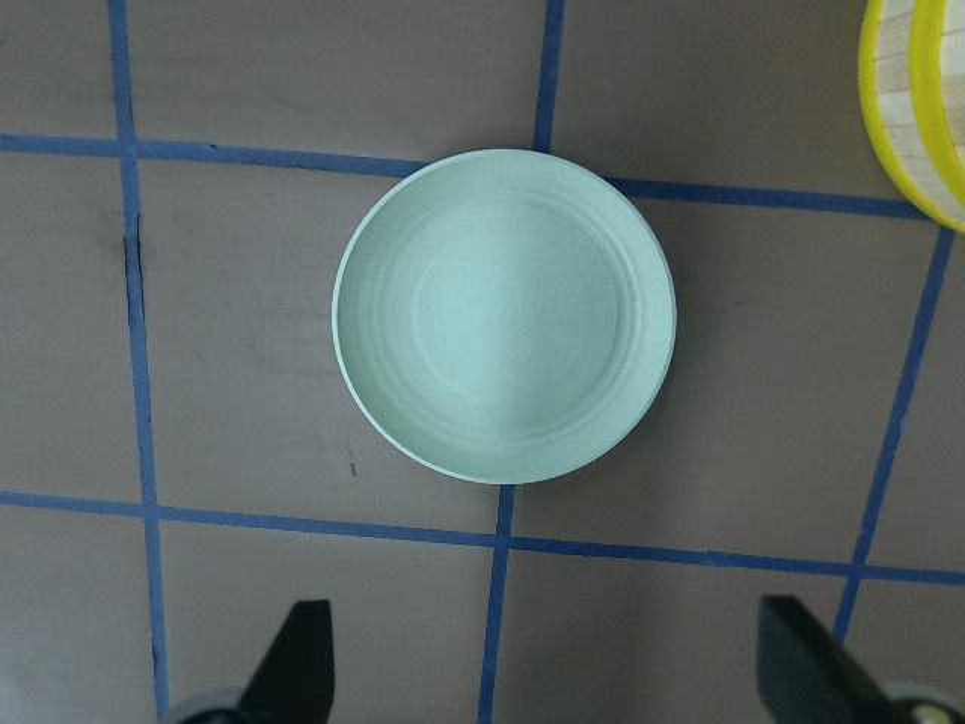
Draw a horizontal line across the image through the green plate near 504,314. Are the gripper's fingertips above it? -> no
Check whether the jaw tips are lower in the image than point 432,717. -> no
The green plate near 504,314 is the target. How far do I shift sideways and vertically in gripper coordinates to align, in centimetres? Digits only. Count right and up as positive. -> [-0.2, 5.9]
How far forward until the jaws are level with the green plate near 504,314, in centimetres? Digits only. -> 27.4
